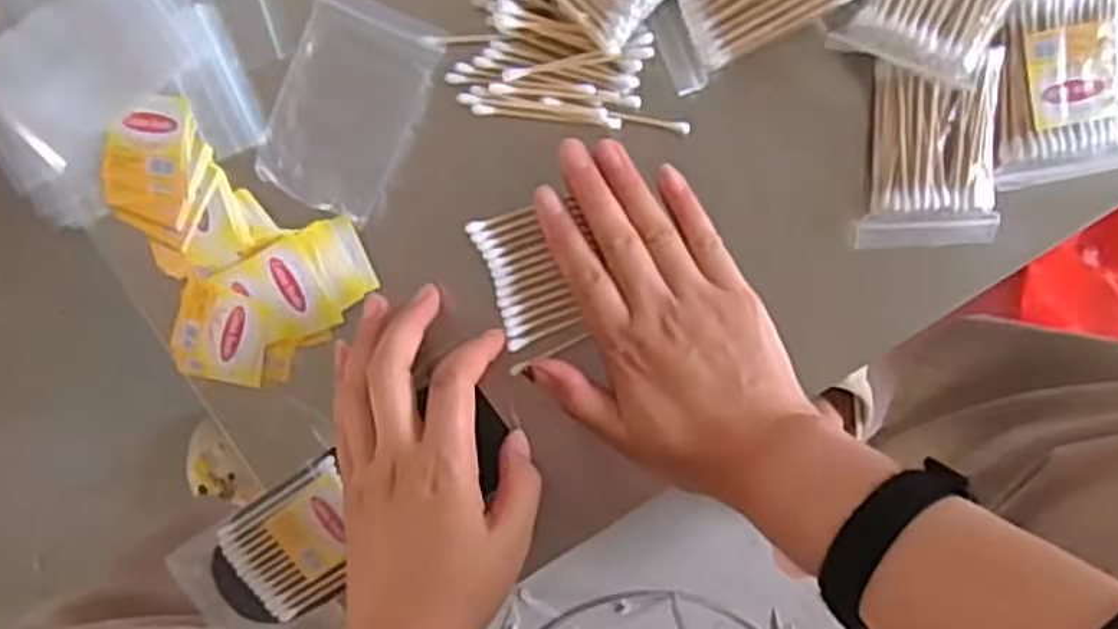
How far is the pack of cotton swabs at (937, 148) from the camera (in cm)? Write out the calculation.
Edges: (888, 64), (888, 247)
Actual size ≈ 8.5 cm
Size in pixels = 247 - 64 = 183 px
Focal length ≈ 900 px
Distance = focal length × actual size / size in pixels = 900 × 8.5 / 183 = 41.8 cm
